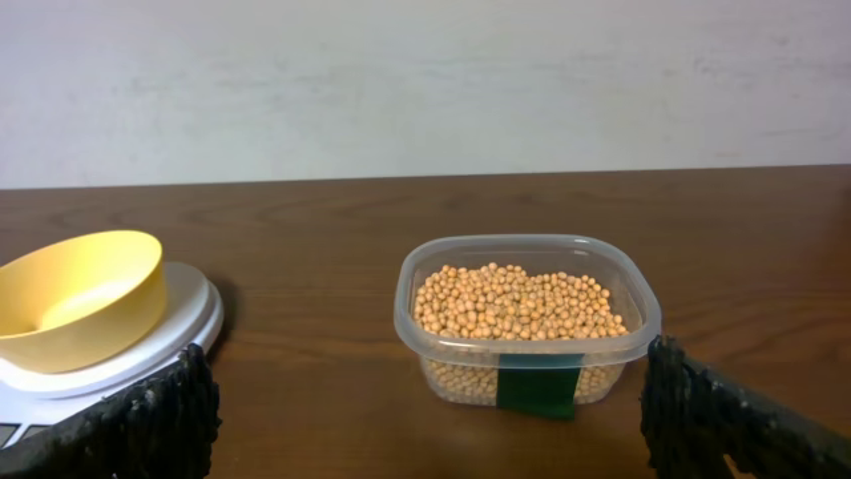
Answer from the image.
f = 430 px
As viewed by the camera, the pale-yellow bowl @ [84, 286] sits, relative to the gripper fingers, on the left.
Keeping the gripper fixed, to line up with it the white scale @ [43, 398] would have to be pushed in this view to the right.
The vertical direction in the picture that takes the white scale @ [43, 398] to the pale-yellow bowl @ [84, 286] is up.
